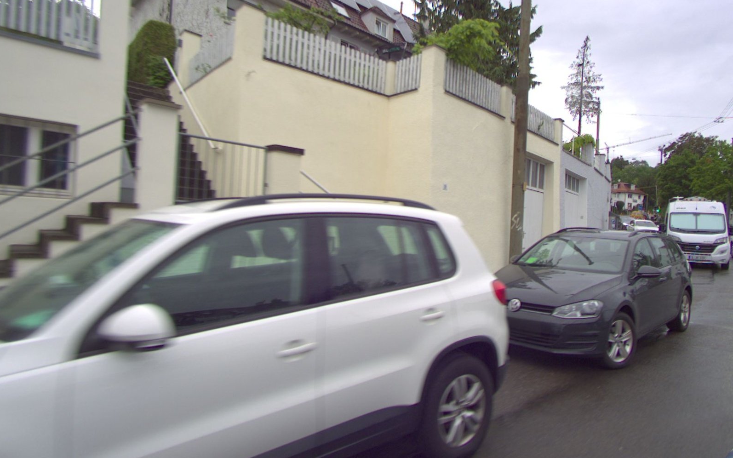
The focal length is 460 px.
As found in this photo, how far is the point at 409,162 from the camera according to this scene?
30.3 feet

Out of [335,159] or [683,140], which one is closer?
[335,159]

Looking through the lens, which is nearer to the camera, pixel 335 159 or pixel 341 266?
pixel 341 266

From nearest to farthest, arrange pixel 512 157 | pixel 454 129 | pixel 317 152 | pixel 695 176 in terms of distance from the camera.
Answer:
pixel 317 152, pixel 454 129, pixel 512 157, pixel 695 176

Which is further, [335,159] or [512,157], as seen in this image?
[512,157]

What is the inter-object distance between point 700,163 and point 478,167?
2424 inches

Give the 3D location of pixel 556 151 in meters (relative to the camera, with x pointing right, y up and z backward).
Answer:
(5.66, 2.20, -13.39)

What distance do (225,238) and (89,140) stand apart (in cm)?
516

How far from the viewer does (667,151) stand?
248 ft

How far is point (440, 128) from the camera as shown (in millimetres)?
8897

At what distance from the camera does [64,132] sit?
6.09 m

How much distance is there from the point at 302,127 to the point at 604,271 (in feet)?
18.0

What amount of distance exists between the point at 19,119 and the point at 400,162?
620 cm

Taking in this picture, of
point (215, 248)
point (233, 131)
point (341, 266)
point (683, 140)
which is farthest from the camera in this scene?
point (683, 140)

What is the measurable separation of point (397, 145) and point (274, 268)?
6366mm

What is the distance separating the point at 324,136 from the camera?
28.5ft

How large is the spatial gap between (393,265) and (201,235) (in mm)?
1647

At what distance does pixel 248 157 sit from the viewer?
7491mm

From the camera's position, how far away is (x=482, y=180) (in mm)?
10073

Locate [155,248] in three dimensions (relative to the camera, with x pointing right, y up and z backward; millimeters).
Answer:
(-891, -77, -1966)

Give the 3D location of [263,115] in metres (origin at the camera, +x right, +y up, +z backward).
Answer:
(-1.76, 1.88, -7.86)

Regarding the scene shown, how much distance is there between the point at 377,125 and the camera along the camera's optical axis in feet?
31.2

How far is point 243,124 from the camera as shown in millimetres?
7645
